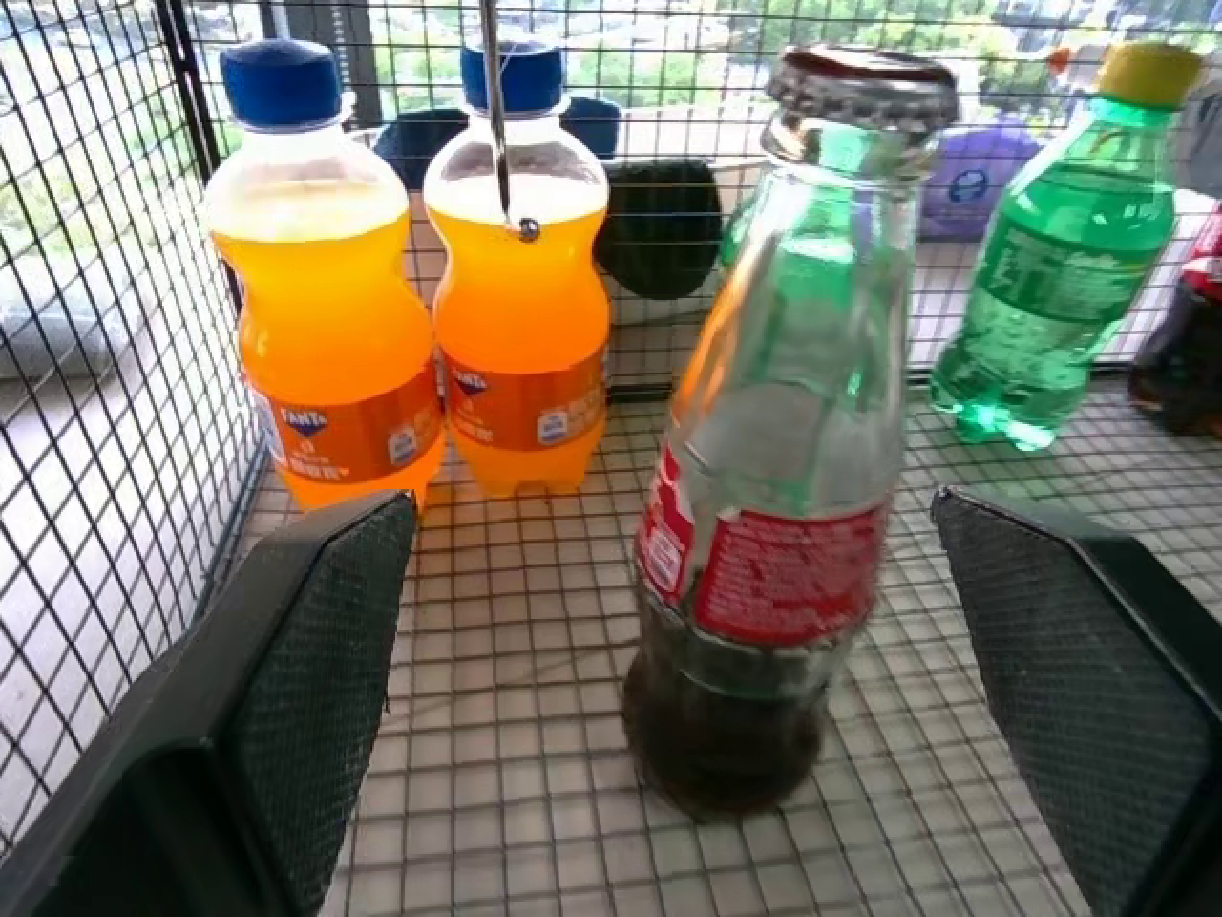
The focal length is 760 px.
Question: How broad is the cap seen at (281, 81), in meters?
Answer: It's about 0.030 meters across.

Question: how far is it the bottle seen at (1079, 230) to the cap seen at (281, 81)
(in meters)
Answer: My estimate is 0.302 meters.

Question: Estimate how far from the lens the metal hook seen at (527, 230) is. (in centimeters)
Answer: Its depth is about 24.2 centimeters.

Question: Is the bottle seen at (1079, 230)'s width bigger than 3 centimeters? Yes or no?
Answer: yes

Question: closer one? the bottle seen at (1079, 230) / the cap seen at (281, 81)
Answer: I'd say the cap.

